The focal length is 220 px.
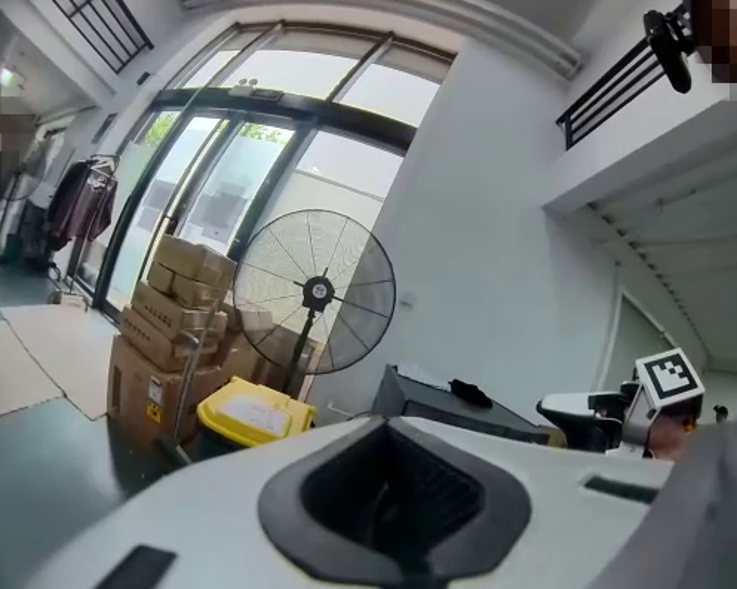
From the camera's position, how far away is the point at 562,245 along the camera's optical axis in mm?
1505

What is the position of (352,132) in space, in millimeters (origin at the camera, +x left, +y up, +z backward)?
(174, 1539, -1904)

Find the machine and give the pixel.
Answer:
(447,402)

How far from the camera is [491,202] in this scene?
1.51m

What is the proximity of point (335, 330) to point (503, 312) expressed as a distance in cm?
116.7

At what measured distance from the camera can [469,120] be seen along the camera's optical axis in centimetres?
160.1

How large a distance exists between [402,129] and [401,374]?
2.09 m

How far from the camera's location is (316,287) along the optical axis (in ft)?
3.31

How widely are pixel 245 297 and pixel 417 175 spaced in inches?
54.02

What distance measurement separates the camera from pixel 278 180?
1801 mm

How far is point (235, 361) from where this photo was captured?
4.000 ft

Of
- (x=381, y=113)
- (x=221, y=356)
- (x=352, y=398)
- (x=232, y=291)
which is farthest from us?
(x=381, y=113)

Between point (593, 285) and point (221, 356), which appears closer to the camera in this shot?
point (221, 356)

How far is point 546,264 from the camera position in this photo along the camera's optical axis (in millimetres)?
1478

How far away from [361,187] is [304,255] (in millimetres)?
1104

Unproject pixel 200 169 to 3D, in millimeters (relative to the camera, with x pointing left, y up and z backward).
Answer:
(1629, 1225, -1786)

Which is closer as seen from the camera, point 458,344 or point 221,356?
point 221,356

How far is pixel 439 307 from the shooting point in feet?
4.64
